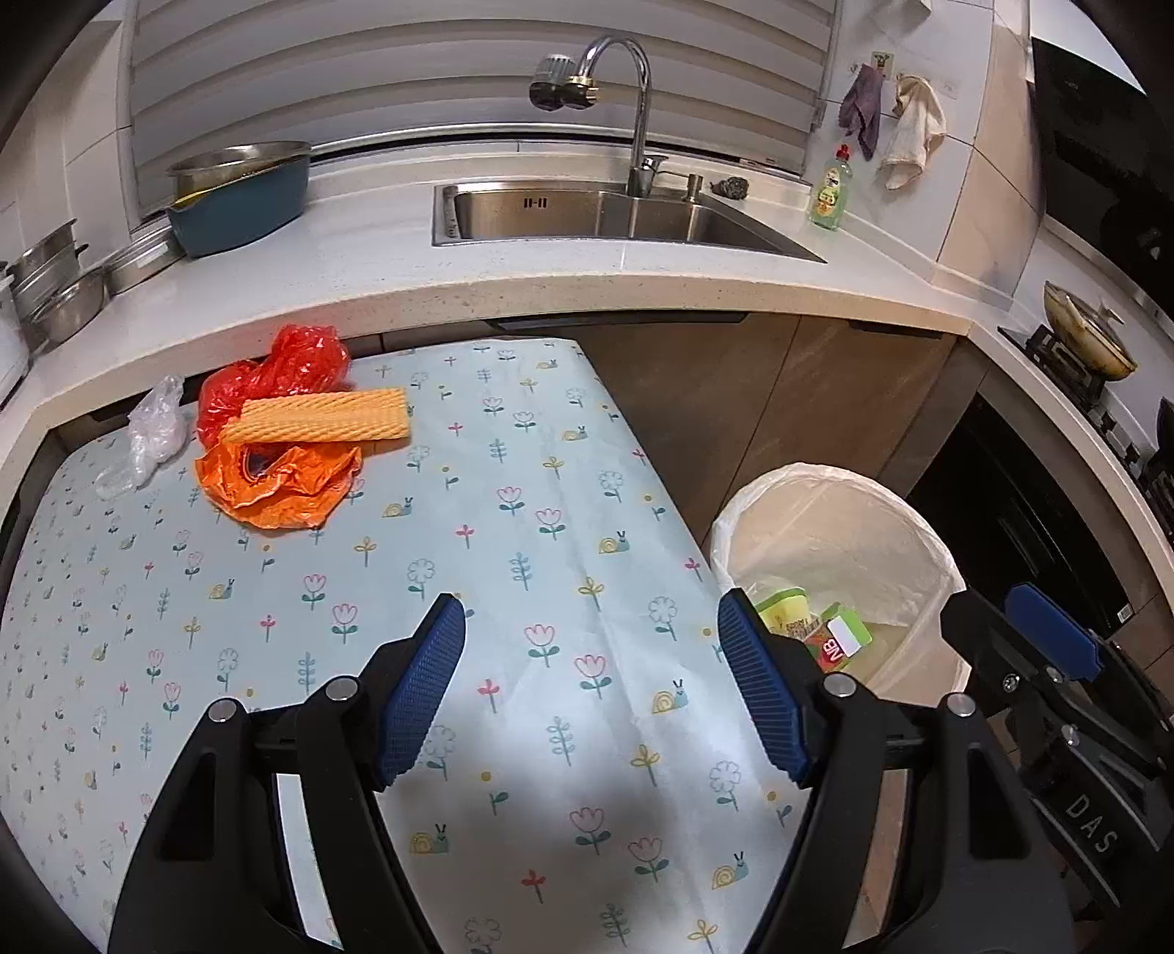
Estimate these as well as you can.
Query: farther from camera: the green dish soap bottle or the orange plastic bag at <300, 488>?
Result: The green dish soap bottle.
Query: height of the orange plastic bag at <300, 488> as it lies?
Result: 1.2 in.
